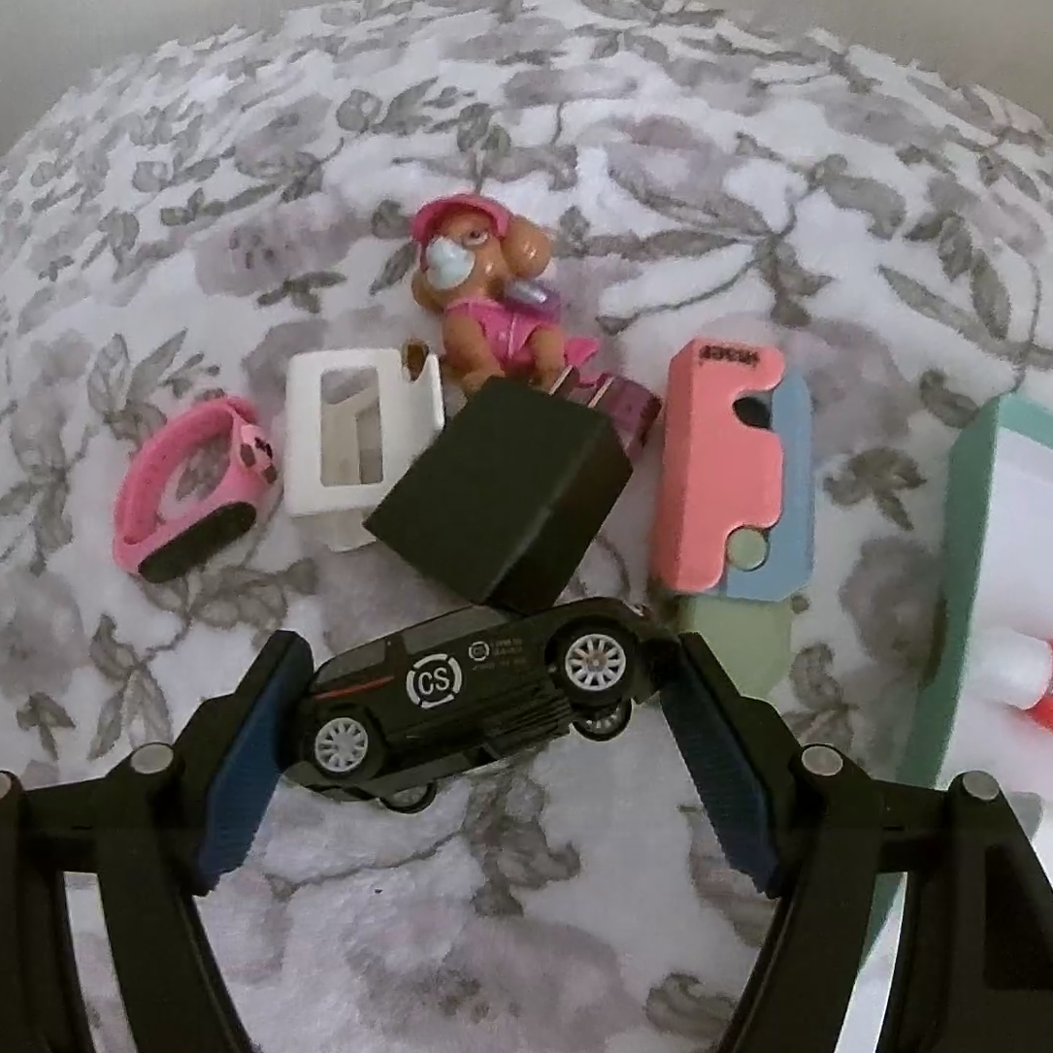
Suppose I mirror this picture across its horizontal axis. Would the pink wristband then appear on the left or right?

Left.

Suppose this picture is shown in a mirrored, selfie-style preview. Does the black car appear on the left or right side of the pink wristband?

Left.

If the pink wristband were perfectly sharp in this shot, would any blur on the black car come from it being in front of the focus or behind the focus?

In front of the focus.

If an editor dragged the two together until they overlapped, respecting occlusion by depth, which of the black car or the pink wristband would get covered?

The pink wristband.

